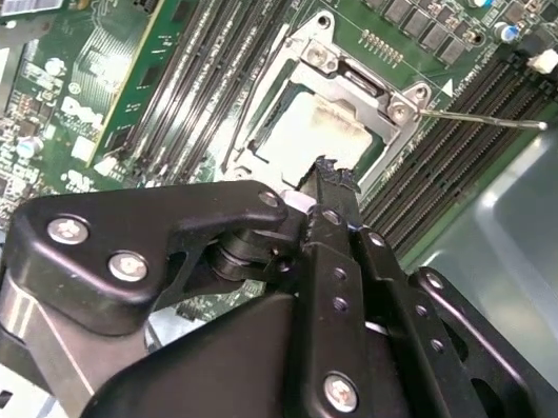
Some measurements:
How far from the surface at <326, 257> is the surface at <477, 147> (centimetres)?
Approximately 15 cm.
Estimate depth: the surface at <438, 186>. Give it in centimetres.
Close to 22 cm.
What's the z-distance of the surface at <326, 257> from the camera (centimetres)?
10 cm from the camera.
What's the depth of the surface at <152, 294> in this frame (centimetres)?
It's about 7 cm away.
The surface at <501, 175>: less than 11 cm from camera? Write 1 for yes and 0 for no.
0
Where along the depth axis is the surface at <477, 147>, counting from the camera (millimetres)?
205 mm, roughly.
